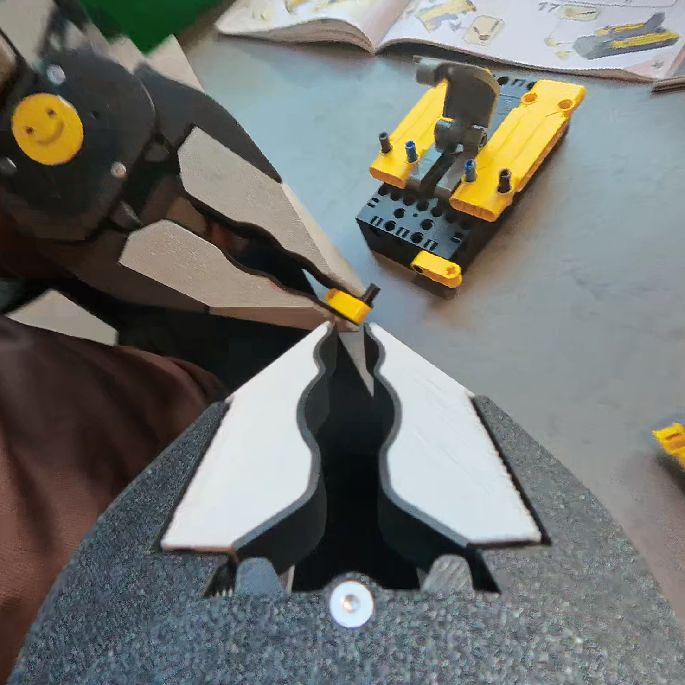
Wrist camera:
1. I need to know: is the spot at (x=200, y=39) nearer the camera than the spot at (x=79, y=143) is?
Nope.
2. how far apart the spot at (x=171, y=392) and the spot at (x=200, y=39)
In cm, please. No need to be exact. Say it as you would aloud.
Thirty-four centimetres.
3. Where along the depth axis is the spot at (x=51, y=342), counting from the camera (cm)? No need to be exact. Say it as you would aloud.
Twenty-five centimetres.
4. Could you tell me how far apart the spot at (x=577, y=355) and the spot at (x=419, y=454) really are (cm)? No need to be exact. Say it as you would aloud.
Eleven centimetres.
